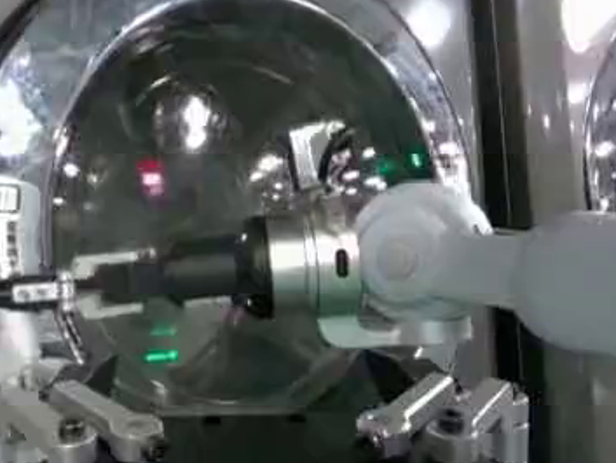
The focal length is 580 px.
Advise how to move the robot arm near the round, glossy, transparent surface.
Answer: Move it slowly and keep the metal parts clear of the glossy surface so they don't scratch or knock it.
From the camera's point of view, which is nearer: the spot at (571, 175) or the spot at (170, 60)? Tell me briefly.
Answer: Closer: the spot at (170, 60)
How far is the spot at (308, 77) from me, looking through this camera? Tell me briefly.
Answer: The camera is 24.2 inches from the spot at (308, 77).
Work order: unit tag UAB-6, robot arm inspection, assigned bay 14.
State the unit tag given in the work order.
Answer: UAB-6
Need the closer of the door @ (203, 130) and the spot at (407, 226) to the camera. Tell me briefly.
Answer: the spot at (407, 226)
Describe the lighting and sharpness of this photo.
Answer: Bright overhead lights cause strong glare and reflections, and the picture is rather soft and grainy.
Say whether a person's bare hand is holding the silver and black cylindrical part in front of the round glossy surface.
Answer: No, it isn't.
